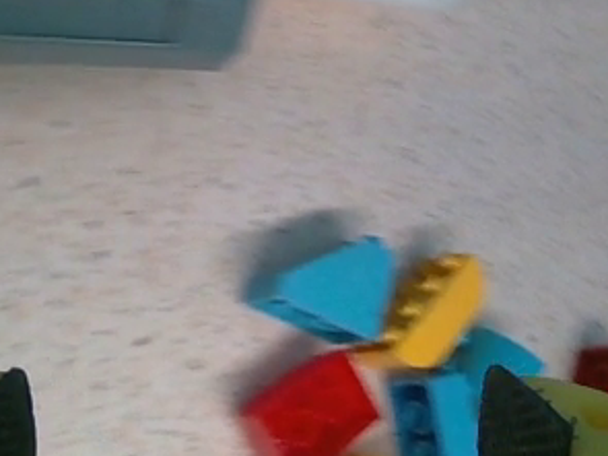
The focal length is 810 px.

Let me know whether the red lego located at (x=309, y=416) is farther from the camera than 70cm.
no

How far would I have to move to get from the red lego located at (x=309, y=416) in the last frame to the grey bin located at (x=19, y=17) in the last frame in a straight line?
roughly 18.3cm

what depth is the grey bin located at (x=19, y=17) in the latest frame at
roughly 25.6cm

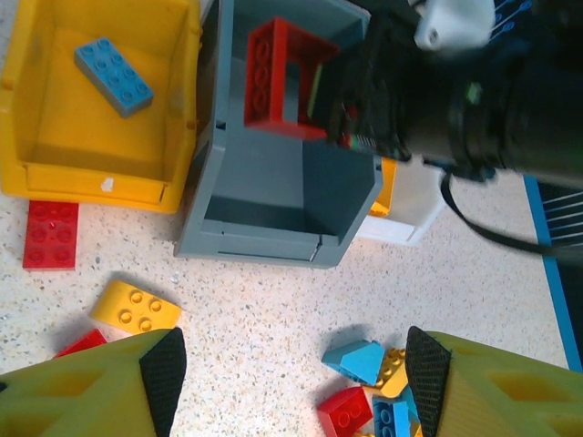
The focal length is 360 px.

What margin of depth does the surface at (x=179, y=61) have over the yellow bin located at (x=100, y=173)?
roughly 4.4cm

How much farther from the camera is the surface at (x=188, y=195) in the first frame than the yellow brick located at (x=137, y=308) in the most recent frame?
5.9cm

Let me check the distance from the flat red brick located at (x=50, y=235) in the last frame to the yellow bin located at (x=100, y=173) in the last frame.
roughly 5.7cm

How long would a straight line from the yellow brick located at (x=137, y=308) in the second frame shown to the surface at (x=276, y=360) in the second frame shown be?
roughly 14.0cm

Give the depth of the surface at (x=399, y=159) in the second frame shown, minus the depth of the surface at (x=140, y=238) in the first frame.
-11.5cm

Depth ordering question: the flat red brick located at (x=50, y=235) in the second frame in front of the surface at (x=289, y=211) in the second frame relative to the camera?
yes

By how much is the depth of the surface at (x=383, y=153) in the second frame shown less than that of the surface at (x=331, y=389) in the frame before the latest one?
13.3cm

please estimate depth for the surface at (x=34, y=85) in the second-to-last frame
roughly 30.5cm

